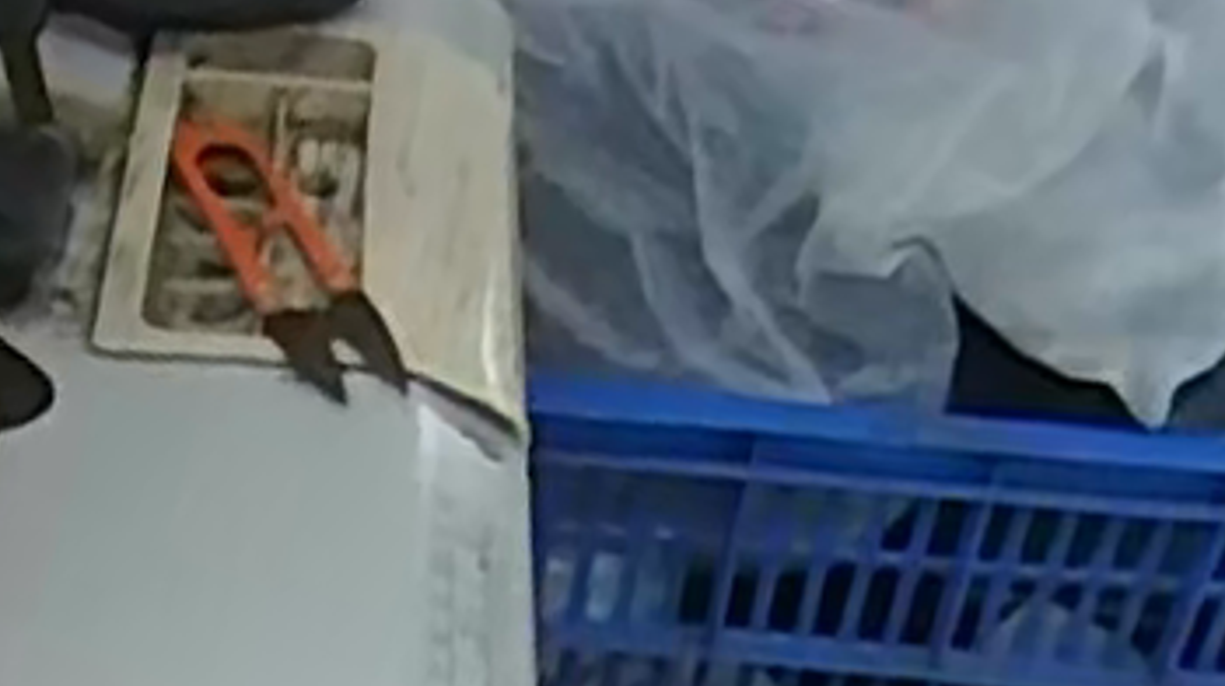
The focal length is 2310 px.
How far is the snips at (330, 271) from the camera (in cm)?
58.2
